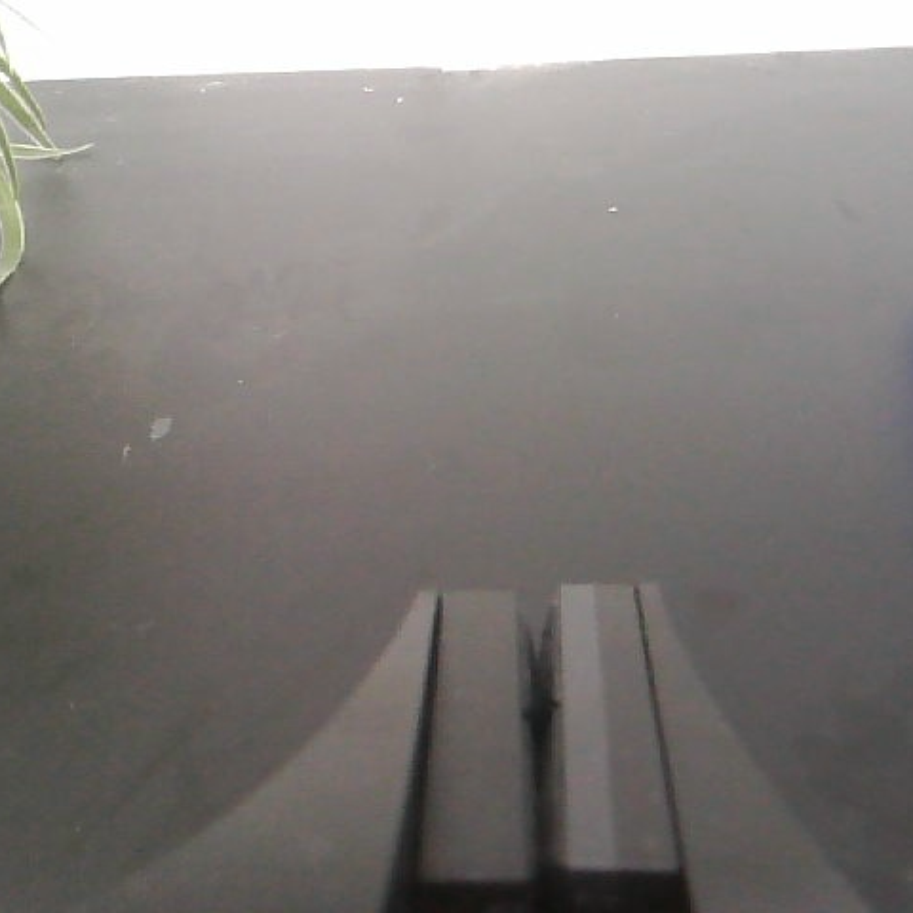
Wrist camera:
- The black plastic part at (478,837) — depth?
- Estimated at 3.1 inches.
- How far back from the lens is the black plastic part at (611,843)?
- I'd say 2.9 inches.
